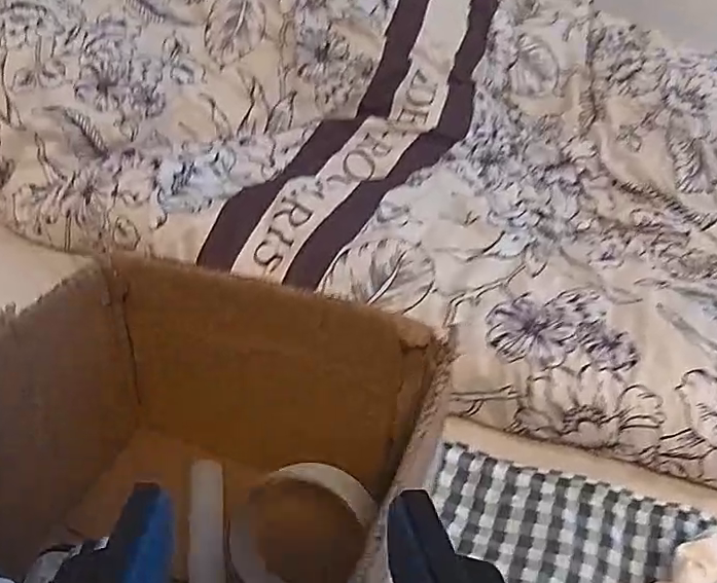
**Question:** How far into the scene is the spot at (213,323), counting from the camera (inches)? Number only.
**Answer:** 14.0

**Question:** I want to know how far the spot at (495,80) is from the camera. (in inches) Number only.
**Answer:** 29.6

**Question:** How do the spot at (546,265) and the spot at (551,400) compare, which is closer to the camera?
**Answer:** spot at (551,400)

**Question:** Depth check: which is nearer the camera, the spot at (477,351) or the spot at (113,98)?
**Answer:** spot at (477,351)

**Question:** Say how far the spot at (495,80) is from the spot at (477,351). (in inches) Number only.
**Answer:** 17.2

